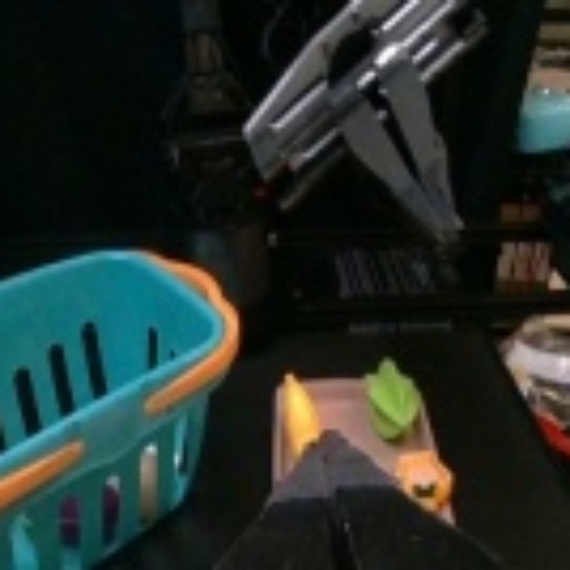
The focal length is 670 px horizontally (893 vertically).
**What distance is the spot at (121, 236) from the camera at?**
37.3 inches

**So how far away from us is the spot at (333, 393) in this picture?**
26.9 inches

**What depth does the camera see the spot at (44, 389) at?**
23.4 inches

